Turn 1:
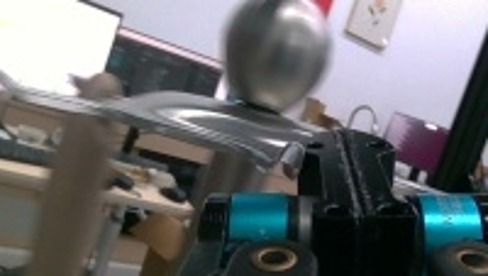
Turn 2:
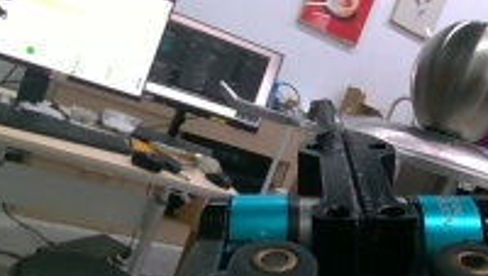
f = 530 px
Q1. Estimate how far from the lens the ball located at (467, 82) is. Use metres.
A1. 0.15 m

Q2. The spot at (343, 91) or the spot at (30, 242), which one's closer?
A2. the spot at (30, 242)

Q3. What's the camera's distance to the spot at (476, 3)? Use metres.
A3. 3.57 m

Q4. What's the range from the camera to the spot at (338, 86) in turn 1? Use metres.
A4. 3.53 m

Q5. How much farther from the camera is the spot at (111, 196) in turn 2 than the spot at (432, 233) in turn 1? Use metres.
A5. 1.96 m

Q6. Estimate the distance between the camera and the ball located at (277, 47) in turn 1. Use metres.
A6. 0.15 m

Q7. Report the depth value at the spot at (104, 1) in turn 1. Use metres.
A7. 2.89 m

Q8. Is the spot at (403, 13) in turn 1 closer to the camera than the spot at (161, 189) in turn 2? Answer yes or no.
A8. no

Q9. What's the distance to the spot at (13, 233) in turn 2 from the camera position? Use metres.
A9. 2.35 m

